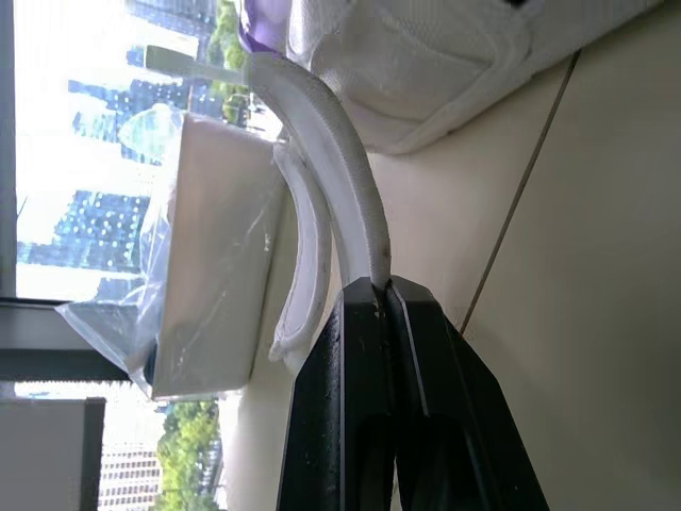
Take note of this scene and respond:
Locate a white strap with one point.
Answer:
(341, 170)

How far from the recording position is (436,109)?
15.2 centimetres

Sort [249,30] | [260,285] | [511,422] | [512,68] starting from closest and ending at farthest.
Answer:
[511,422] < [512,68] < [249,30] < [260,285]

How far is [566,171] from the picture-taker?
0.108 m

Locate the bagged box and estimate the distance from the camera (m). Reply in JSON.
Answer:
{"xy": [213, 257], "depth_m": 0.379}

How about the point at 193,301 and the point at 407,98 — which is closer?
the point at 407,98

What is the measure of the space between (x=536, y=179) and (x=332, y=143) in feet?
0.191

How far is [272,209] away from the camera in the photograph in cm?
39.7

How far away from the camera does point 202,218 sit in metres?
0.361

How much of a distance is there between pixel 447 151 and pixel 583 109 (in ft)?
0.207

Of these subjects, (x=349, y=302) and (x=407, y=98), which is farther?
(x=407, y=98)

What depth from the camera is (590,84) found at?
103 mm

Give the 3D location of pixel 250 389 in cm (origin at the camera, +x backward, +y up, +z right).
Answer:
(-50.1, -16.1, -11.0)

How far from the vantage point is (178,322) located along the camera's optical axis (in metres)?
0.380

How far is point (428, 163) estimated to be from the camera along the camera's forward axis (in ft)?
0.583

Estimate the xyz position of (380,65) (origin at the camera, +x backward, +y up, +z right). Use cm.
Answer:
(-13.3, 6.0, 1.2)

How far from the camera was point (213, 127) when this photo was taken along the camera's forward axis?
0.343 meters

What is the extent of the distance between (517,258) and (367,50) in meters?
0.077

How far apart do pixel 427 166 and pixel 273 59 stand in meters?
0.083
